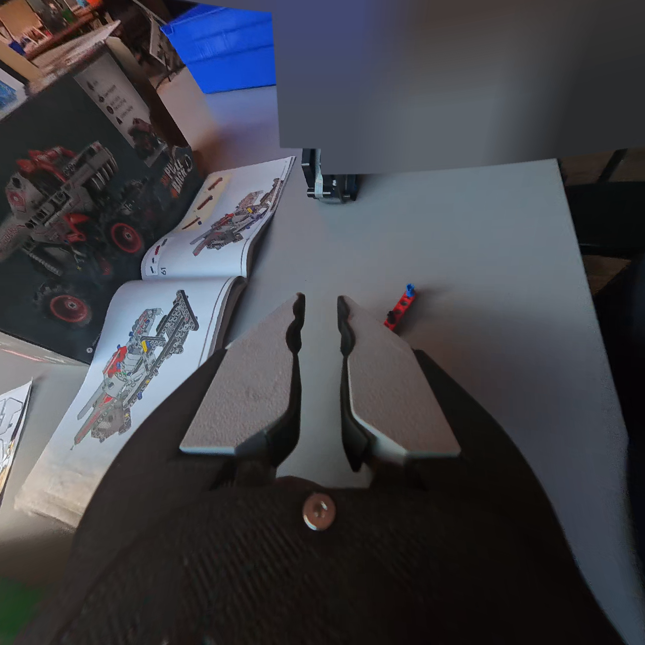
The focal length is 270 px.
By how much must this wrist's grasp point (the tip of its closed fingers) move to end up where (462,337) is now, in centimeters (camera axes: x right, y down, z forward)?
(8.7, 2.4, 1.6)

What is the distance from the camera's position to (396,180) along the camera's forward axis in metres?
0.26

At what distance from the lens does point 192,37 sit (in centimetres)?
46.5

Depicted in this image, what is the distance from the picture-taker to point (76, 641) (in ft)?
0.12

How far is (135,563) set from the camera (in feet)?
0.14

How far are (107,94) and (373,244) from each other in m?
0.28

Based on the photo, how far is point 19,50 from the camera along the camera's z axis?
116.15 inches

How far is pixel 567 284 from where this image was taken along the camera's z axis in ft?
0.55

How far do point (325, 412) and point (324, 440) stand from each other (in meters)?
0.02

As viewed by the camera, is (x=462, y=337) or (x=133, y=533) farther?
(x=462, y=337)

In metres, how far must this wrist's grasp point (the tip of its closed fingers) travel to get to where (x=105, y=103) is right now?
0.29

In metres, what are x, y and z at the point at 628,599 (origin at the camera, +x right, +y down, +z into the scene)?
(0.115, 0.104, 0.102)

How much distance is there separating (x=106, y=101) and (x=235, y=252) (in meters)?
0.18

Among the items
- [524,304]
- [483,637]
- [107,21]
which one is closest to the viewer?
[483,637]

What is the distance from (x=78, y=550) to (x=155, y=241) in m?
0.31

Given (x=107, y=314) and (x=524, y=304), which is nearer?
(x=524, y=304)

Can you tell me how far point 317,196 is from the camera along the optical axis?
241mm

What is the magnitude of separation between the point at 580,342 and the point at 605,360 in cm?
1.3

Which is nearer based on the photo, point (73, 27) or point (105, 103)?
point (105, 103)

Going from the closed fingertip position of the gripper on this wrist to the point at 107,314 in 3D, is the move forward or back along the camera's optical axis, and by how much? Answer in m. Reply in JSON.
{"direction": "forward", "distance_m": 0.097}

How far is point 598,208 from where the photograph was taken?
0.768 feet

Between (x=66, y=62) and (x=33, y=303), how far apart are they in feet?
0.79

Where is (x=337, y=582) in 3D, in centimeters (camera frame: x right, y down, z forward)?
(0.2, 4.0, 4.2)

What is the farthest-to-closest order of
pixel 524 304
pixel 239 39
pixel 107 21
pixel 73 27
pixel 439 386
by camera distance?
1. pixel 107 21
2. pixel 73 27
3. pixel 239 39
4. pixel 524 304
5. pixel 439 386

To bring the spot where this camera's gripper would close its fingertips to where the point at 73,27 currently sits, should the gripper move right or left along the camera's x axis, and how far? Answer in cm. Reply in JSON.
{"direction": "left", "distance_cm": 280.0}

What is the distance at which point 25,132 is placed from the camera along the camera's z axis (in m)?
0.20

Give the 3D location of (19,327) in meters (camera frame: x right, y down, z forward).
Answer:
(-0.217, 0.004, 0.194)
